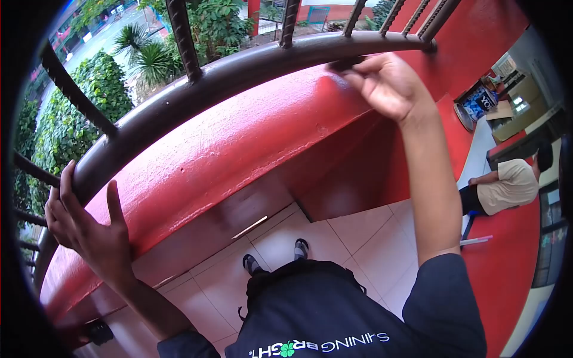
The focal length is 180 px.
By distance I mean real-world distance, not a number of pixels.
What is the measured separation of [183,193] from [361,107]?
11.52 inches

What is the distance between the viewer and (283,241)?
138.0cm

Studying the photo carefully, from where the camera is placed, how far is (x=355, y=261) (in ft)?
4.613

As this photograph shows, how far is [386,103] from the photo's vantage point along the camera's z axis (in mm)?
196

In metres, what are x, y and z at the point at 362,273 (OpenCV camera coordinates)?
(0.617, 0.859, 1.406)

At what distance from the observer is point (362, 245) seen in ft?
4.571

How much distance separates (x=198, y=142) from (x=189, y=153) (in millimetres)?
19

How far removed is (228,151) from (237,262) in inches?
50.71

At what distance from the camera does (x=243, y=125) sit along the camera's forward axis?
0.232 m

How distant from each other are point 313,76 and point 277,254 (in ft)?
4.256

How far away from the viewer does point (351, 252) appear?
143.5 centimetres

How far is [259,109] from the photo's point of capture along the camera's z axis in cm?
24.3

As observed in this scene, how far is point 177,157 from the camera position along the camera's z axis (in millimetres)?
204

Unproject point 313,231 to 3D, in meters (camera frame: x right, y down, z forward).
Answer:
(0.162, 0.437, 1.449)

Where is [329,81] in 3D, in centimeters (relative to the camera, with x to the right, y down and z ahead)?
(6.4, -16.8, 28.4)

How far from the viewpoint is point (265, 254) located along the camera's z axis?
130.9 centimetres
